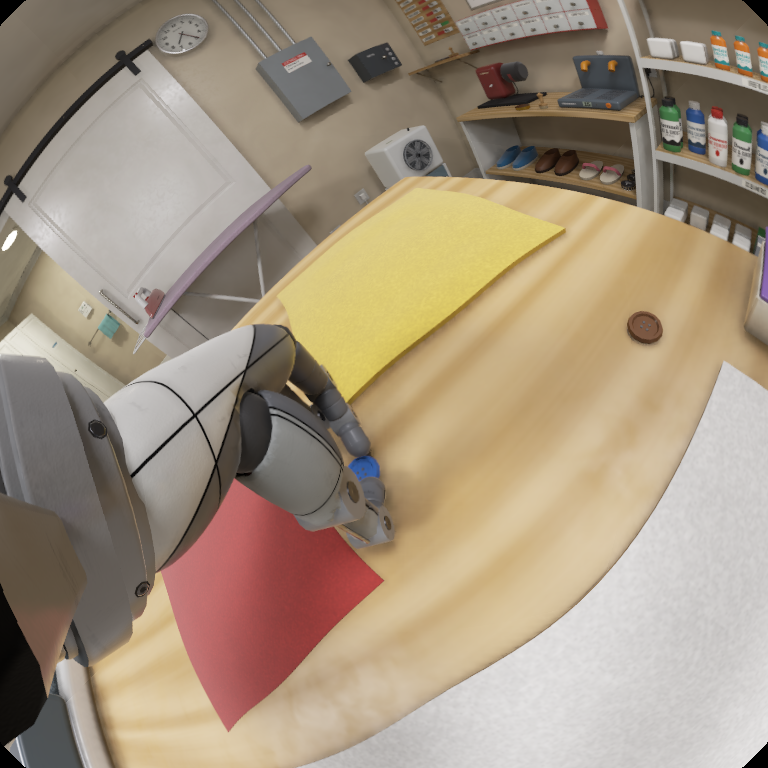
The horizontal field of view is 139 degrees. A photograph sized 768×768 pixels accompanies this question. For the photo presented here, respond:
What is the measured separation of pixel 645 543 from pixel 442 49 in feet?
8.241

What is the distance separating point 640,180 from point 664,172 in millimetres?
482

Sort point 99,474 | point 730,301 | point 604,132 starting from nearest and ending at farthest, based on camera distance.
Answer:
point 99,474 → point 730,301 → point 604,132

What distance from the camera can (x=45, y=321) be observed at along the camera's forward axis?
7.437 ft

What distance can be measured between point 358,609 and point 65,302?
4617mm

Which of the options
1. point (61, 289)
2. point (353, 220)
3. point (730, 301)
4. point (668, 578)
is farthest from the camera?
point (61, 289)

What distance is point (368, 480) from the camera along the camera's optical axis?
161 mm

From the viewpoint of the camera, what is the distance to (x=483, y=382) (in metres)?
0.179

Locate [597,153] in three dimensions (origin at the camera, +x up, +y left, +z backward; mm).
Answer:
(1299, -1203, -1156)

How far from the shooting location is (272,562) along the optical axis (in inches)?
7.11

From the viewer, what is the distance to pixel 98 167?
0.859m

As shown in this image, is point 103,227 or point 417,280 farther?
point 103,227

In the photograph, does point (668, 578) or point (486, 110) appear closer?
point (668, 578)

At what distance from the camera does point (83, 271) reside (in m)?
1.084

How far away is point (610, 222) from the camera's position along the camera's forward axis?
7.42 inches

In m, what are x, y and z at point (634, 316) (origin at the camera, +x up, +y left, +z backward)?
(0.040, -0.147, -0.142)

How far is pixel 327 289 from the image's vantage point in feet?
1.061

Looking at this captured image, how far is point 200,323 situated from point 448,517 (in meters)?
1.932

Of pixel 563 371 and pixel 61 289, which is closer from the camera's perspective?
pixel 563 371

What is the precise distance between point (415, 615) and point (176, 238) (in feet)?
6.204

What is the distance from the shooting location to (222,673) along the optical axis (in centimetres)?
14.2

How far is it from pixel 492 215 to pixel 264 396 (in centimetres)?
26.9

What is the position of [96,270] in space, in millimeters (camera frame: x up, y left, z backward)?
(616, 1561, -1135)
